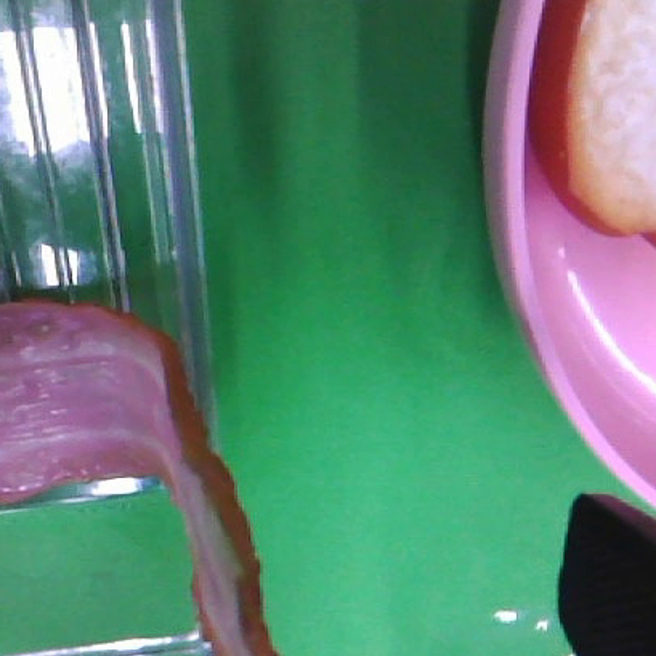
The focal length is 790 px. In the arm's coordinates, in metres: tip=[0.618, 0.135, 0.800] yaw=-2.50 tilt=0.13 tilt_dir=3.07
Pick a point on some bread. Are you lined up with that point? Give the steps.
Bread: pixel (634, 87)
Where the gripper would land: (243, 556)
Gap right in the picture ≈ 0.074 m
Gap up in the picture ≈ 0.062 m
Picture right, in the arm's axes = (cos(yaw), sin(yaw)) = (cos(-2.50), sin(-2.50)) = (-0.801, -0.598)
Picture up, in the arm's axes = (-sin(yaw), cos(yaw)) = (0.598, -0.801)
Move = gap right * picture right + gap up * picture up = 0.074 * (-0.801, -0.598) + 0.062 * (0.598, -0.801) = (-0.022, -0.094) m
Goal = tip + move = (0.618, 0.135) + (-0.022, -0.094) = (0.596, 0.041) m
Distance to move = sqrt((-0.022)^2 + (-0.094)^2) = 0.097 m
Lined up (within 0.02 m)? 0.097 >= 0.02, so no
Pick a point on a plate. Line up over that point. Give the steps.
Plate: pixel (648, 363)
Where the gripper would land: (243, 556)
Gap right in the picture ≈ 0.099 m
Gap up in the picture ≈ 0.001 m
Picture right, in the arm's axes = (cos(yaw), sin(yaw)) = (cos(-2.50), sin(-2.50)) = (-0.801, -0.598)
Picture up, in the arm's axes = (-sin(yaw), cos(yaw)) = (0.598, -0.801)
Move = gap right * picture right + gap up * picture up = 0.099 * (-0.801, -0.598) + 0.001 * (0.598, -0.801) = (-0.079, -0.060) m
Goal = tip + move = (0.618, 0.135) + (-0.079, -0.060) = (0.539, 0.075) m
Distance to move = sqrt((-0.079)^2 + (-0.060)^2) = 0.099 m
Lined up before moving (within 0.02 m)? 0.099 >= 0.02, so no
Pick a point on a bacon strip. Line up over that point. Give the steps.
Bacon strip: pixel (45, 395)
Where the gripper would land: (243, 556)
Gap right in the picture ≈ -0.036 m
Gap up in the picture ≈ -0.005 m (as if seen from straight overhead; perspective puts the point's pixel above the landing spot)
Picture right, in the arm's axes = (cos(yaw), sin(yaw)) = (cos(-2.50), sin(-2.50)) = (-0.801, -0.598)
Picture up, in the arm's axes = (-sin(yaw), cos(yaw)) = (0.598, -0.801)
Move = gap right * picture right + gap up * picture up = -0.036 * (-0.801, -0.598) + (-0.005) * (0.598, -0.801) = (0.026, 0.026) m
Goal = tip + move = (0.618, 0.135) + (0.026, 0.026) = (0.644, 0.161) m
Distance to move = sqrt(0.026^2 + 0.026^2) = 0.037 m
Lined up before moving (within 0.02 m)? 0.037 >= 0.02, so no
